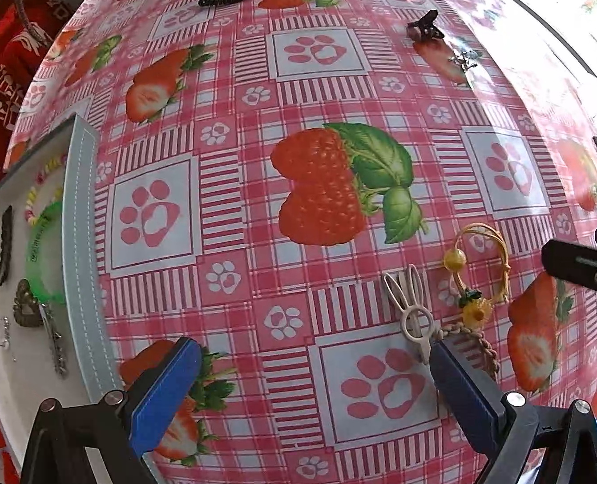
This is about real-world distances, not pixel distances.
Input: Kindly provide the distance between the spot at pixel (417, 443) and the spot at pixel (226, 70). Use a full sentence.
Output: The distance of the spot at pixel (417, 443) from the spot at pixel (226, 70) is about 29.5 cm.
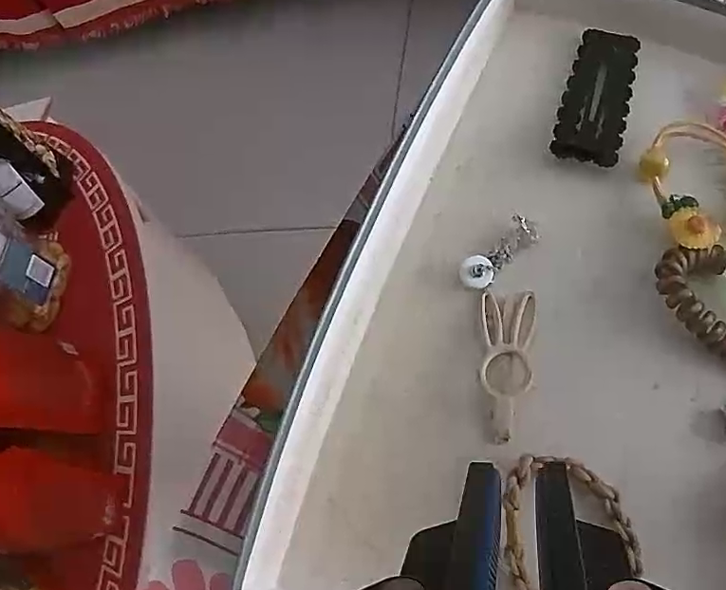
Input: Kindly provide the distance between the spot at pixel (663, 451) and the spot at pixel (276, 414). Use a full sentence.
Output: The distance of the spot at pixel (663, 451) from the spot at pixel (276, 414) is about 13.6 cm.
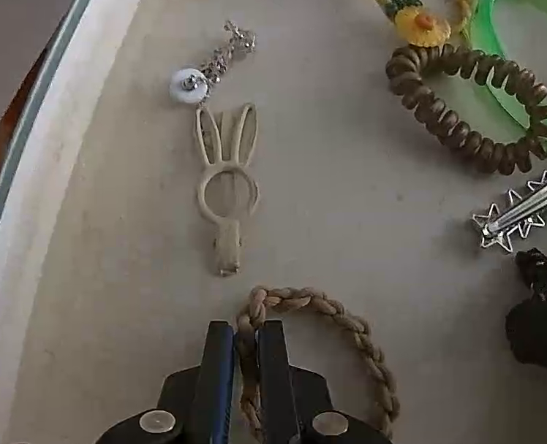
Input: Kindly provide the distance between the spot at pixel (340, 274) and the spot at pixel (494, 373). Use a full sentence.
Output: The distance of the spot at pixel (340, 274) from the spot at pixel (494, 373) is about 6.3 cm.
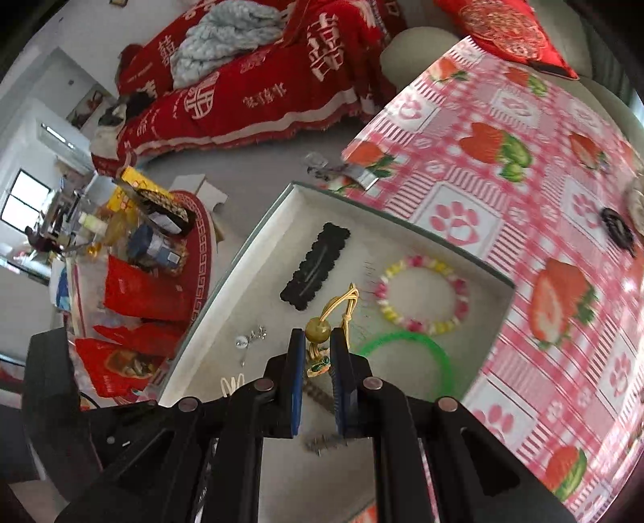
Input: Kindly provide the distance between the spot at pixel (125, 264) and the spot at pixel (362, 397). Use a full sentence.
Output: The distance of the spot at pixel (125, 264) from the spot at pixel (362, 397) is about 60.1 cm.
